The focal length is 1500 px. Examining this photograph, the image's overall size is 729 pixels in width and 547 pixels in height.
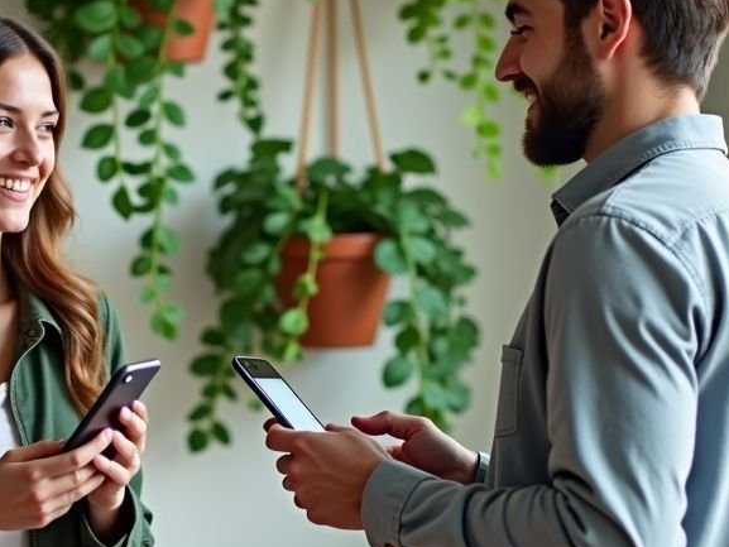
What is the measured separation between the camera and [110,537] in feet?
5.73

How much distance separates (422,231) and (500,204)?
41 cm

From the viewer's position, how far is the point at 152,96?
2.74 meters

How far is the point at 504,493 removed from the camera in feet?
4.25

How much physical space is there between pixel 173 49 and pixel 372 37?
0.50 meters

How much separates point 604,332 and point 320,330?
1604 mm

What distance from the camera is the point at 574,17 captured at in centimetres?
143

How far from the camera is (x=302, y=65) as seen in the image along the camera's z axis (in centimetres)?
303

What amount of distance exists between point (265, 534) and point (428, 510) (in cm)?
173

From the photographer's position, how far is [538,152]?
4.80ft

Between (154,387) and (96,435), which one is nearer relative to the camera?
(96,435)

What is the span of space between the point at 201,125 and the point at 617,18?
1.66m

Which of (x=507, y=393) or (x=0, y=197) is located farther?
(x=0, y=197)

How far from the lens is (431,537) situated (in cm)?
131

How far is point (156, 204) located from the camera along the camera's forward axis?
8.94 ft

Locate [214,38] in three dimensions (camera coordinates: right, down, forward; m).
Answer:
(-0.30, -0.47, 2.96)

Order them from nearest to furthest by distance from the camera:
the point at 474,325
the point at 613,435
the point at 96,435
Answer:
the point at 613,435
the point at 96,435
the point at 474,325

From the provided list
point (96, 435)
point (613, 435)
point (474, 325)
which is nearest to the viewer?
point (613, 435)

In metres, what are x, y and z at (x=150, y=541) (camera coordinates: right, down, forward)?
(-0.27, 0.33, 1.85)

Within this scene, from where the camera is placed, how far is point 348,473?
1451 mm

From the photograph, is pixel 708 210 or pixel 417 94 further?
pixel 417 94

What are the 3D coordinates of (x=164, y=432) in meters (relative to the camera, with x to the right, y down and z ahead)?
(-0.39, 0.31, 2.94)

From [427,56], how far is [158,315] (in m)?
0.83
